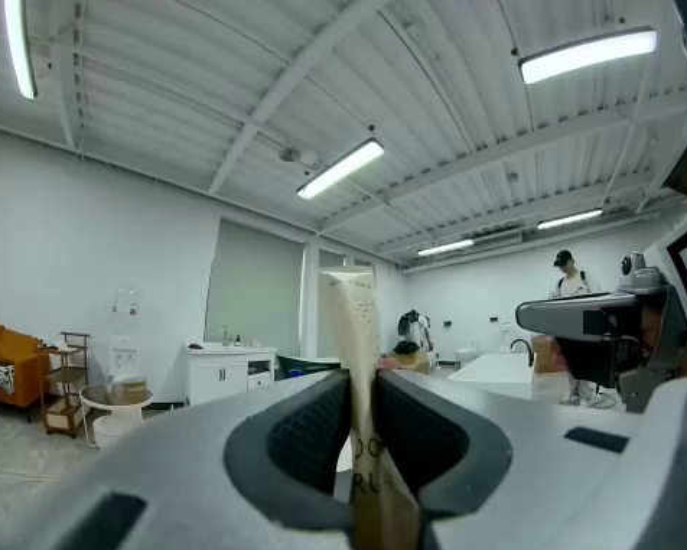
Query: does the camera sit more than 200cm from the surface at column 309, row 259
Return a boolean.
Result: True
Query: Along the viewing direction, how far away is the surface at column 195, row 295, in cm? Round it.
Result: 254cm.
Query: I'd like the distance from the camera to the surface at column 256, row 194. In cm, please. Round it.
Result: 305cm.
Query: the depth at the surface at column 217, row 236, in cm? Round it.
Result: 284cm.
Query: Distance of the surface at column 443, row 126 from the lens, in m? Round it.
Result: 1.73m.
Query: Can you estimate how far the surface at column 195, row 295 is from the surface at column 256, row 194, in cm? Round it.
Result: 166cm.
